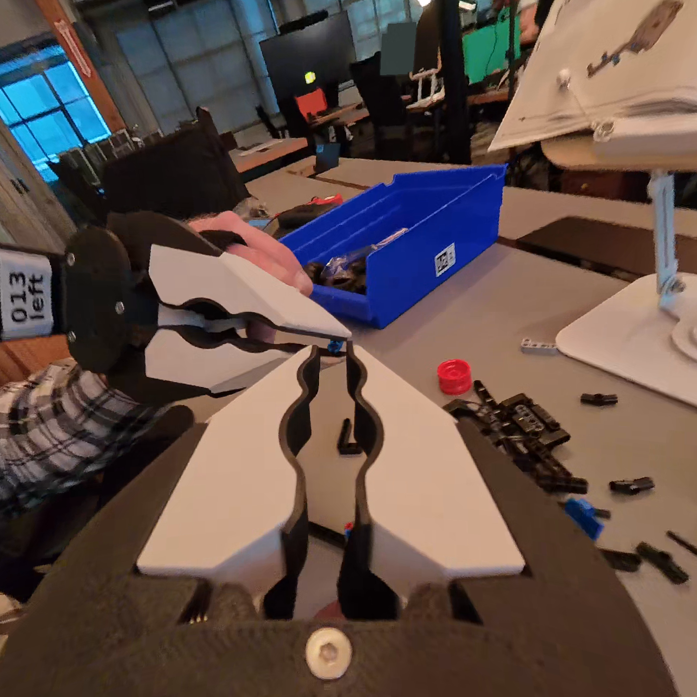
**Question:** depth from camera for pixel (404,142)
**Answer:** 2.600 m from the camera.

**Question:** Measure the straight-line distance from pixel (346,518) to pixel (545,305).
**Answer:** Best guess: 0.326 m.

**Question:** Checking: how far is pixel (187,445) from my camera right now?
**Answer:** The camera is 0.084 m from pixel (187,445).

